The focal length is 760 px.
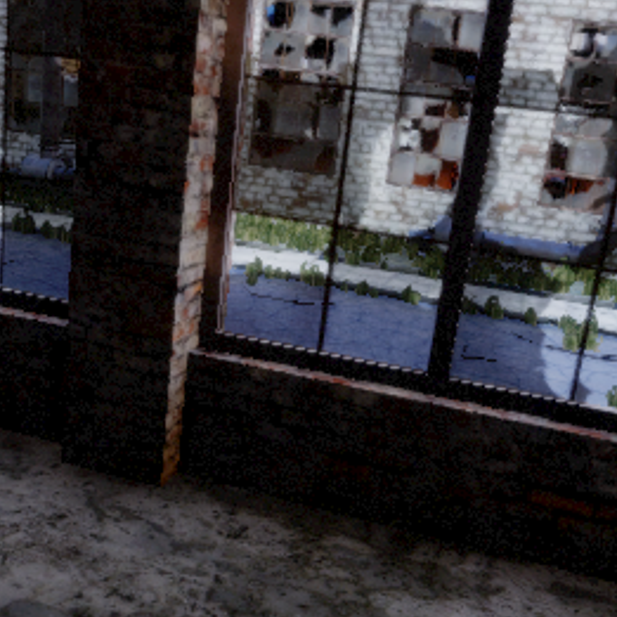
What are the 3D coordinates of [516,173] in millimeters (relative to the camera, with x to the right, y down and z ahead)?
(6049, -3882, 21914)

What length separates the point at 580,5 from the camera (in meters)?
20.7

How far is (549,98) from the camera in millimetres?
21296

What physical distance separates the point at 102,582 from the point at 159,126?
2059 mm

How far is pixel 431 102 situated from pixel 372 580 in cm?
3890

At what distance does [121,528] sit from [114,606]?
591mm

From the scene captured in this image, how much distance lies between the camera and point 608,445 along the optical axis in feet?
11.4

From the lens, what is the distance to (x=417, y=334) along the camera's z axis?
1278 cm

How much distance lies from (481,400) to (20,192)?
20993mm

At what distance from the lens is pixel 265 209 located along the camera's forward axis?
2425 cm

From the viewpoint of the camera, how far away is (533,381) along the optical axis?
35.8 feet

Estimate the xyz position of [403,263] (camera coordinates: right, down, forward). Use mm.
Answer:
(2529, -1172, 20045)

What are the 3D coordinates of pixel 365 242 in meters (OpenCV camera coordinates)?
(1.69, -1.93, 22.27)

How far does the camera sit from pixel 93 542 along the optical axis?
134 inches

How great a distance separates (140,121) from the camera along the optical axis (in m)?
3.62

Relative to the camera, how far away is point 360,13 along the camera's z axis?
22.3m
